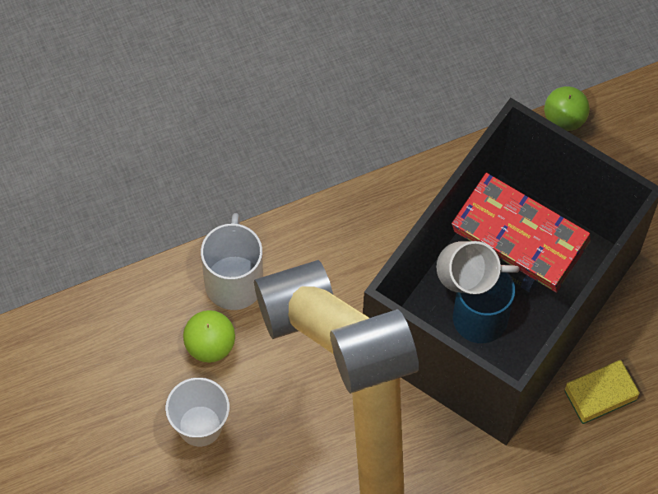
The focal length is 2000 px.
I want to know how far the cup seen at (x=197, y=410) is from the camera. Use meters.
Maybe 2.95 m.
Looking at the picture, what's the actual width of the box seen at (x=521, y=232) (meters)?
It measures about 0.10 m.
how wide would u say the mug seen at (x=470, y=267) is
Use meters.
I'd put it at 0.08 m.
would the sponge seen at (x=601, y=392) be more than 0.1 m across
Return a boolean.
False
